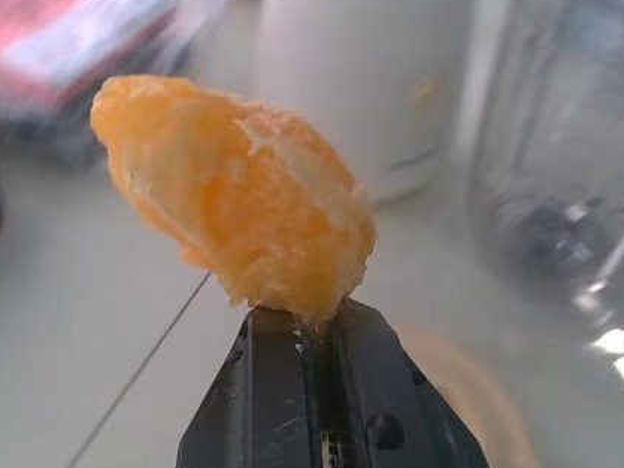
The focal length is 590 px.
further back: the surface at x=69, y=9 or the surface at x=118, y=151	the surface at x=69, y=9
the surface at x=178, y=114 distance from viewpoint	0.08m
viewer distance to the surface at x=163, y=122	0.08m
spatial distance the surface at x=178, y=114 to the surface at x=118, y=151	0.01m
